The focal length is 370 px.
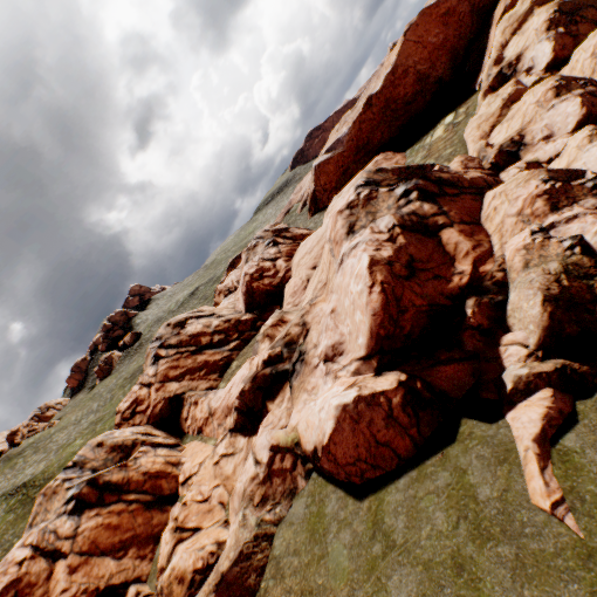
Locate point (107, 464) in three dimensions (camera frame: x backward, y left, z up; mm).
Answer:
(-26923, 13821, -11902)

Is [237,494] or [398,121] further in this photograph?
[398,121]

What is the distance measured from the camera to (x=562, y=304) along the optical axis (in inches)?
483

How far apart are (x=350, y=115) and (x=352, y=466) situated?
188 feet

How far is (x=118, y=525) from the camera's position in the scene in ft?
73.3

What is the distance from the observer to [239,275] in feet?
180

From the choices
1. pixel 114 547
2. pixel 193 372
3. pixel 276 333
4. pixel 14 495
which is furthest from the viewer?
pixel 14 495

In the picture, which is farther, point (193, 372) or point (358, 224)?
point (193, 372)

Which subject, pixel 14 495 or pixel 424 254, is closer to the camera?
pixel 424 254

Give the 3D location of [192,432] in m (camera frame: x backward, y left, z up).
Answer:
(-30.68, 8.70, -10.93)

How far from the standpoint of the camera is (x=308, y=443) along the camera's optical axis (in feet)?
57.6

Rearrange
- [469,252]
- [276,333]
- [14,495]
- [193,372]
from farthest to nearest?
[14,495]
[193,372]
[276,333]
[469,252]

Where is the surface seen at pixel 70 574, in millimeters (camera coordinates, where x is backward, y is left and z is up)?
(-19867, 12104, -14606)

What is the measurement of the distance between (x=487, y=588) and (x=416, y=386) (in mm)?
6268

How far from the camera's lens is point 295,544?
15165 millimetres

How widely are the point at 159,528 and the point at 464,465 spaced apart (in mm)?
19394

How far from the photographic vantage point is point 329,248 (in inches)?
971

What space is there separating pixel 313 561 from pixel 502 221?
1577 cm

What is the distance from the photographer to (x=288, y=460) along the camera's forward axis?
59.2 ft

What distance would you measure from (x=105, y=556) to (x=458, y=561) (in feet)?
64.2

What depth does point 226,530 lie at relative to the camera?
61.0 ft

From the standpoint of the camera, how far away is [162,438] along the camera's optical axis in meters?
30.7

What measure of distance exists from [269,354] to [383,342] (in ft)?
33.5
